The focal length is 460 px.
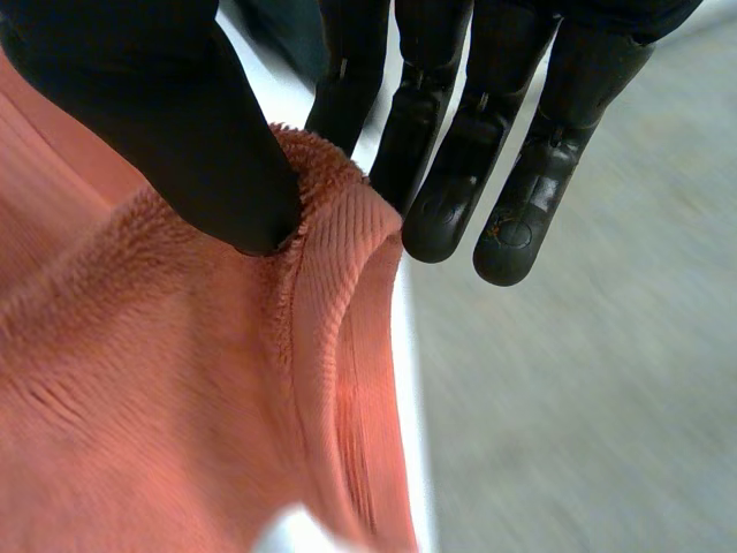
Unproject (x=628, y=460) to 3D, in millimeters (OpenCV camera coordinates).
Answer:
(288, 205, 491)

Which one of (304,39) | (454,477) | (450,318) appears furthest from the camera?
(450,318)

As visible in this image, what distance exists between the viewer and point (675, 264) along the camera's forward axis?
0.566m

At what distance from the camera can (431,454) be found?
1.937 feet

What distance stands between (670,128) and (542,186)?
697 mm

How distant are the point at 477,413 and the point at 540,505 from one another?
12.5 cm

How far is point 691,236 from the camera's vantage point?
573mm

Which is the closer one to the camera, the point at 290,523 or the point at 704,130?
the point at 290,523

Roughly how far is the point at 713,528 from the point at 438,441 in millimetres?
289

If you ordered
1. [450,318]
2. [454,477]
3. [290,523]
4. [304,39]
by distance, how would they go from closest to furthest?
[290,523] < [304,39] < [454,477] < [450,318]

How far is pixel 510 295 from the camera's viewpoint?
648 millimetres

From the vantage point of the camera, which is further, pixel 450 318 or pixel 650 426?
pixel 450 318

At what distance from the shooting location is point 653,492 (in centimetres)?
46.8

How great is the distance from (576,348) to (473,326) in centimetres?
13.7

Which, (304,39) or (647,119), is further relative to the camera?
(647,119)

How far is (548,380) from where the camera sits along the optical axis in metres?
0.569

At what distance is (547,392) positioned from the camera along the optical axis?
0.563 meters

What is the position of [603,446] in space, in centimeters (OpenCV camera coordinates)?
(27.0, 19.6, 50.8)

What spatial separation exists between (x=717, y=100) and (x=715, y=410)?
0.450 meters

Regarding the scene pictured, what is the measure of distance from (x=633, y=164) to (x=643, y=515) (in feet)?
1.529

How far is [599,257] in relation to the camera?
2.019 ft

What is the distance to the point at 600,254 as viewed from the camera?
617 mm

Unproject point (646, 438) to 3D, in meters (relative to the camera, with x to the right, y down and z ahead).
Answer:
(0.309, 0.182, 0.493)
